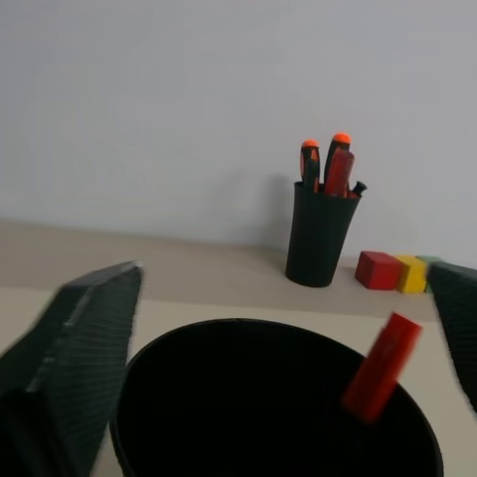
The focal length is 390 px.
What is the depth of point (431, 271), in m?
0.099
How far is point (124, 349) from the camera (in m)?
0.087
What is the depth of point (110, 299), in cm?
7.9
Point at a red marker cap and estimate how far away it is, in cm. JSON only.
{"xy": [380, 367], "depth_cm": 12.9}
